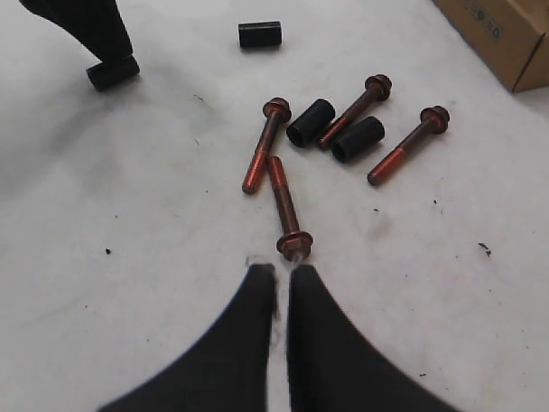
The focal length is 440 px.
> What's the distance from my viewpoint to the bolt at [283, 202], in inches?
10.2 in
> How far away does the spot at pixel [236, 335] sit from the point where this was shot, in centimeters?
8.5 cm
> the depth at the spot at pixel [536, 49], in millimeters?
288 mm
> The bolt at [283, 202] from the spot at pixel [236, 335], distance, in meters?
0.177 m
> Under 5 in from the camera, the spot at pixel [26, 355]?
No
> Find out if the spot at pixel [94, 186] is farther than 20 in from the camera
No
